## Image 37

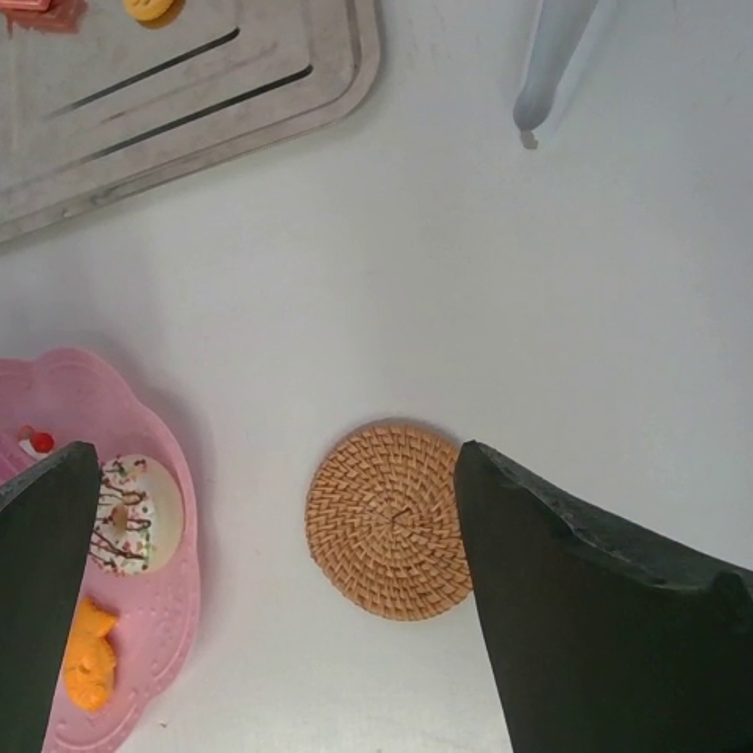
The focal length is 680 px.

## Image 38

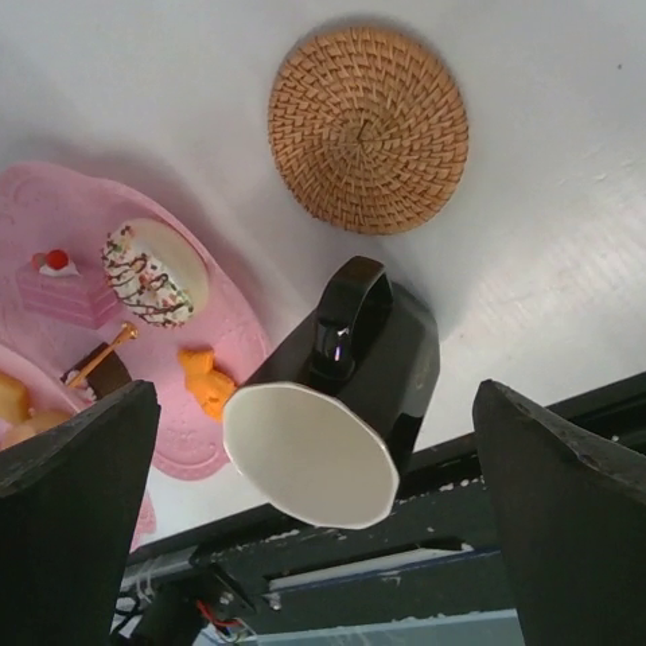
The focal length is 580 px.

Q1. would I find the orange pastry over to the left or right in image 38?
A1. Left.

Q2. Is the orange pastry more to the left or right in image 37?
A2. Left.

